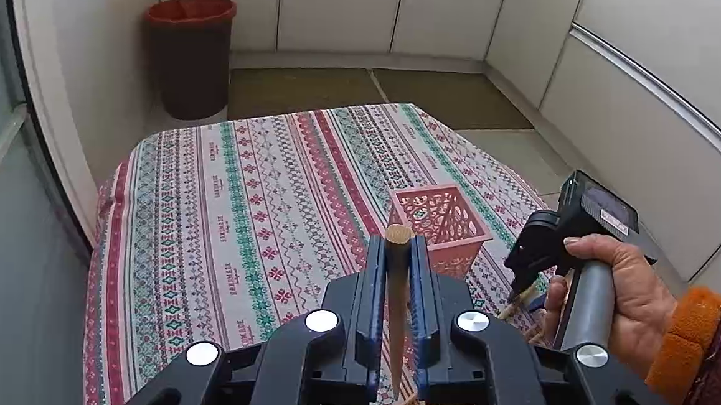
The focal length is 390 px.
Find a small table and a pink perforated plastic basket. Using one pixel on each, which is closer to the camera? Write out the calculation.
Small table: at (164, 245), depth ≈ 36.4 cm
Pink perforated plastic basket: at (441, 226), depth ≈ 41.3 cm
Comparison: 36.4 < 41.3
Closer to the camera: small table
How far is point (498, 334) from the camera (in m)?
0.08
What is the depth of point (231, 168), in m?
0.48
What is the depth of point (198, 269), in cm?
35.2
